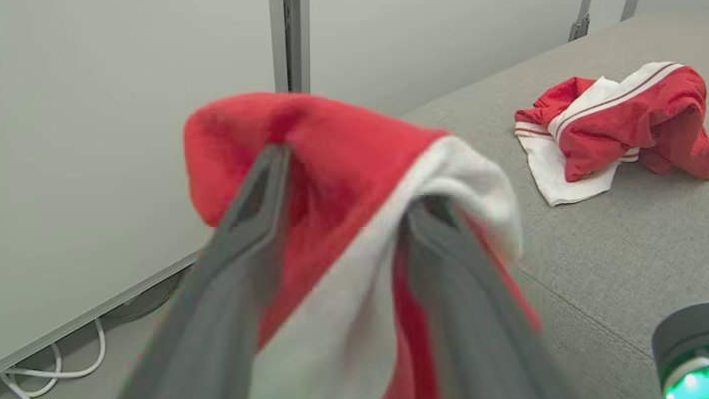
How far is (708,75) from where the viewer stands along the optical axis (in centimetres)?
67.4

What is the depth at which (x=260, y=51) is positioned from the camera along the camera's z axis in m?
0.707

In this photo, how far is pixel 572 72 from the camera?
702mm

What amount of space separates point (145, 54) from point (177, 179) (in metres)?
0.199

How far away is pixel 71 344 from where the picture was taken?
0.768m

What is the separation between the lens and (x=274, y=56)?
73.2 cm

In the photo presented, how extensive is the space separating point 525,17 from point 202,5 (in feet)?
2.968

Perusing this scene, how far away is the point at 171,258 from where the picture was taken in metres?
0.784

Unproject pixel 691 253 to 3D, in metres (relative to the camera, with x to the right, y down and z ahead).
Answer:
(0.284, 0.045, 0.412)

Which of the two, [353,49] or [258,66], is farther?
[353,49]

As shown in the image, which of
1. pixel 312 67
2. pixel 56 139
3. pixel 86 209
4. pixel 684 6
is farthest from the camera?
pixel 684 6

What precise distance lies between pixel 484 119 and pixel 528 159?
0.323 feet

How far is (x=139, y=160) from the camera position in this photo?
2.169 ft

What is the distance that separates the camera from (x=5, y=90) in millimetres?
504

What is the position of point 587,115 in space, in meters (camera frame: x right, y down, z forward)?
(0.224, -0.080, 0.456)

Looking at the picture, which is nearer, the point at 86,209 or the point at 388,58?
the point at 86,209

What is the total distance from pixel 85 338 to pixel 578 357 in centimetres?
70.3

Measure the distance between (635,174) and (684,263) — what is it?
0.115 metres

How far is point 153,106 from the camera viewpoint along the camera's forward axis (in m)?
0.634

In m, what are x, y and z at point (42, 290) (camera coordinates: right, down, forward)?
(-0.408, 0.117, 0.655)

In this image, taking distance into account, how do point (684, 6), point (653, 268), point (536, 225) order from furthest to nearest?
point (684, 6)
point (536, 225)
point (653, 268)

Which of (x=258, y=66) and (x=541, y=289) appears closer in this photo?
(x=541, y=289)

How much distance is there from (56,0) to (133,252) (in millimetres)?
370
